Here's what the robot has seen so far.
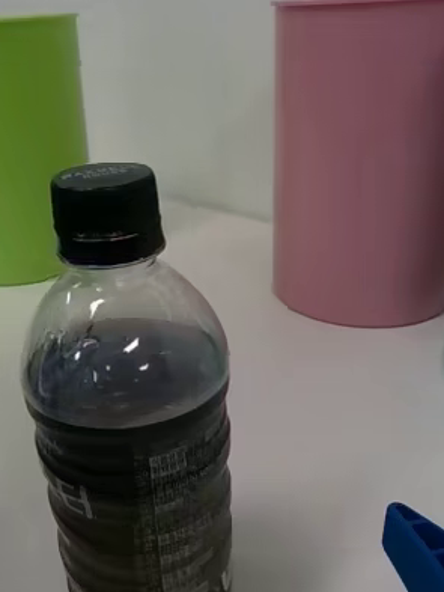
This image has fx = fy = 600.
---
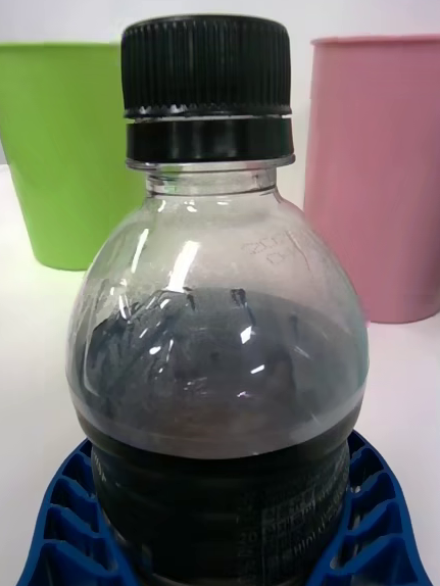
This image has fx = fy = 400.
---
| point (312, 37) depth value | 464 mm |
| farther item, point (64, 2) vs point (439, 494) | point (64, 2) |
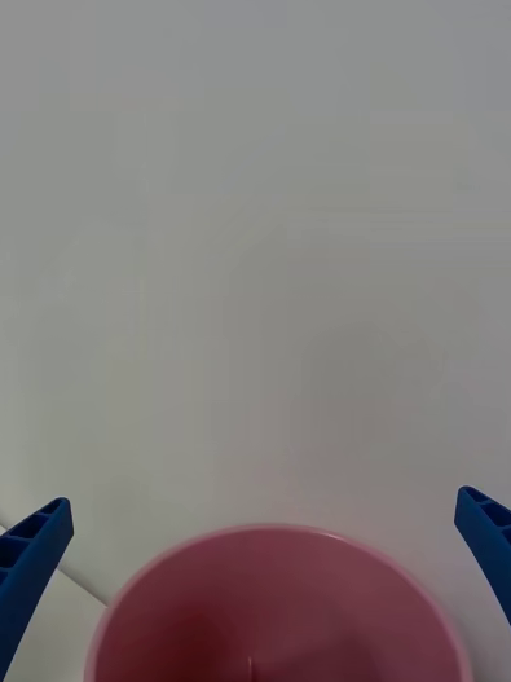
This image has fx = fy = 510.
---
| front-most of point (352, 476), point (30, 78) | point (352, 476) |
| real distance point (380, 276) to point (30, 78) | 314 mm |
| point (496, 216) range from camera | 232 mm |
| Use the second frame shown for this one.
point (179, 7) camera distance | 567 mm |
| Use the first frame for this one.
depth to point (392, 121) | 403 mm |
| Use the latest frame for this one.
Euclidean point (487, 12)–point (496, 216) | 85 mm |
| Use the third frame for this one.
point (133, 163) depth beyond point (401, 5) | 114 mm |
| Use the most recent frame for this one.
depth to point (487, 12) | 219 mm |
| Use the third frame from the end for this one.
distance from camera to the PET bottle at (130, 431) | 168 mm |
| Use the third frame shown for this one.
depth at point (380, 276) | 270 mm |
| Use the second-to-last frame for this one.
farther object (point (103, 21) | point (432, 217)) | point (103, 21) |
